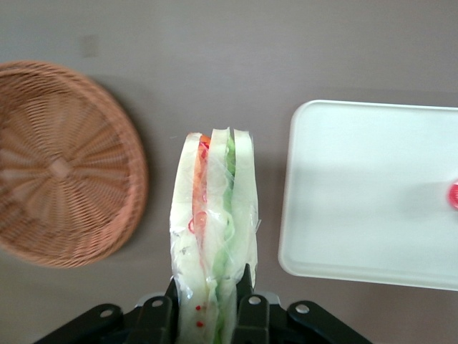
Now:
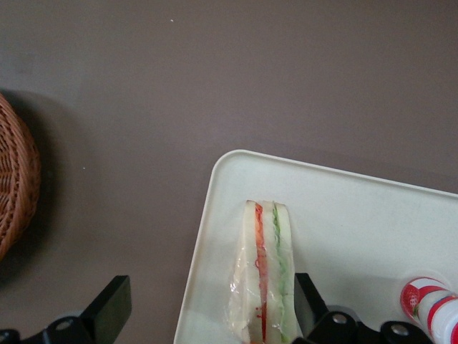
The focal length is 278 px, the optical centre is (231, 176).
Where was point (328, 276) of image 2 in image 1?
[391, 188]
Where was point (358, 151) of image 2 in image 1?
[414, 85]
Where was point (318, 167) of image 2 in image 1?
[382, 104]
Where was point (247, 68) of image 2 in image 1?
[310, 21]
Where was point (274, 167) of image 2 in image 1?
[343, 110]
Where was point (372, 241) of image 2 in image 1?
[425, 156]
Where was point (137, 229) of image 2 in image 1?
hidden
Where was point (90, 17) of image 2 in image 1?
out of view
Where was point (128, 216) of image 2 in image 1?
hidden
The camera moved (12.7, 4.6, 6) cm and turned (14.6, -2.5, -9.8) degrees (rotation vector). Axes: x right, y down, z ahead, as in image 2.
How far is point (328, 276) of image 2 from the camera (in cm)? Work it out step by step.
In image 1: (391, 188)
Lens distortion: small
Without the rotation = (391, 188) rotated by (-14.6, 2.5, 9.8) degrees = (407, 294)
Shift in x = 407 − 328 = 79 px
Pixels from centre = 407 − 231 = 176 px
Depth = (focal length × move right − pixels from centre × move ahead) / shift = (278 × 12.7 − 176 × 6) / 79 = (3530.6 − 1056) / 79 = 2474.6 / 79 = 31.3 cm
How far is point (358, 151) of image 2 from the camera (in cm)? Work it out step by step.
In image 1: (414, 85)
Lens distortion: small
Without the rotation = (414, 85) rotated by (-14.6, 2.5, 9.8) degrees = (432, 190)
Shift in x = 432 − 358 = 74 px
Pixels from centre = 432 − 231 = 201 px
Depth = (focal length × move right − pixels from centre × move ahead) / shift = (278 × 12.7 − 201 × 6) / 74 = (3530.6 − 1206) / 74 = 2324.6 / 74 = 31.4 cm
